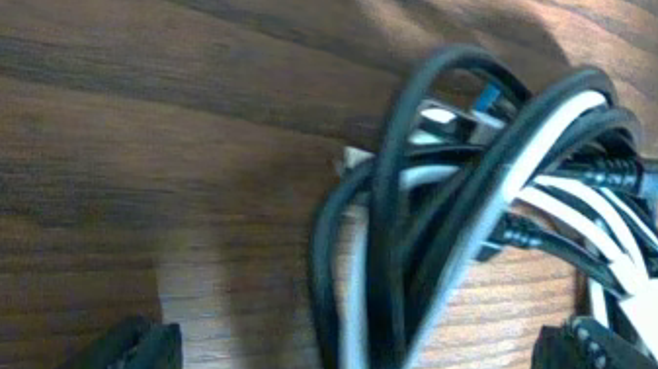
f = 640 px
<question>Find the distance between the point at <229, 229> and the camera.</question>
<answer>About 0.107 m.</answer>
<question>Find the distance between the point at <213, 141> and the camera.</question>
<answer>About 0.104 m.</answer>
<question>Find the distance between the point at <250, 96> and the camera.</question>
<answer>About 0.106 m.</answer>
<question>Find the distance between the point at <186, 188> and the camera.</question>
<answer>About 0.103 m.</answer>
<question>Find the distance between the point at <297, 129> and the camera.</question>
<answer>About 0.112 m.</answer>
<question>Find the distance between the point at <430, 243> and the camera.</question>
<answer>About 0.104 m.</answer>
